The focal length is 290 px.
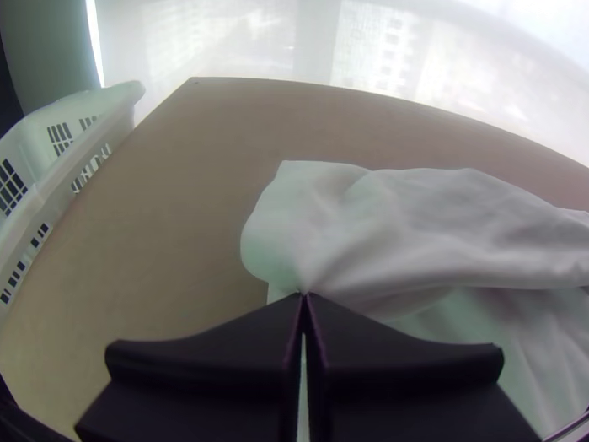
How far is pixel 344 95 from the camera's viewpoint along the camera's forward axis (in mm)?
376

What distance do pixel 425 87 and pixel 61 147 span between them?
2.459 feet

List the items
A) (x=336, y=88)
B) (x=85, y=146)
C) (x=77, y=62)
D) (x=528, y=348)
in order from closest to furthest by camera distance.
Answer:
(x=528, y=348), (x=85, y=146), (x=336, y=88), (x=77, y=62)

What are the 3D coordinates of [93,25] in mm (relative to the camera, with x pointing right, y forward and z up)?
(-519, 479, 500)

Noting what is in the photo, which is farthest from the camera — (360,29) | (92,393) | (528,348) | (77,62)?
(77,62)

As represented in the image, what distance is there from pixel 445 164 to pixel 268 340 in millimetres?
294

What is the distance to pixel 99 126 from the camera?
0.837 feet

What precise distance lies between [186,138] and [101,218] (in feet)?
0.414

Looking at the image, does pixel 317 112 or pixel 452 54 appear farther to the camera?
pixel 452 54

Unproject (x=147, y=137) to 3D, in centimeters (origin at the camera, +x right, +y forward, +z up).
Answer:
(-16.7, 29.2, 9.6)

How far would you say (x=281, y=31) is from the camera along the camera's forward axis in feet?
1.599

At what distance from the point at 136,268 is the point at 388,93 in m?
0.566

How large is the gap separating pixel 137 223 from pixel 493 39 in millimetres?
662

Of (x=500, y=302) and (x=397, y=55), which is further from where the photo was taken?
(x=397, y=55)

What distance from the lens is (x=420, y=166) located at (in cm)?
27.5

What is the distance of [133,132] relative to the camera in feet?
0.988

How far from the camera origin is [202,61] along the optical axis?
0.553m

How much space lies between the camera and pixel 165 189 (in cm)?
23.6

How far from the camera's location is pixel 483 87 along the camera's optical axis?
477mm

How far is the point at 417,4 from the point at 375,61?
15.3 cm

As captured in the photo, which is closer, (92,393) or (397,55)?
(92,393)

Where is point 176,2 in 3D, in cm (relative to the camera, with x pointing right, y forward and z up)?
(-25.1, 44.7, 45.8)

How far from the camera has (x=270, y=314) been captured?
0.080m
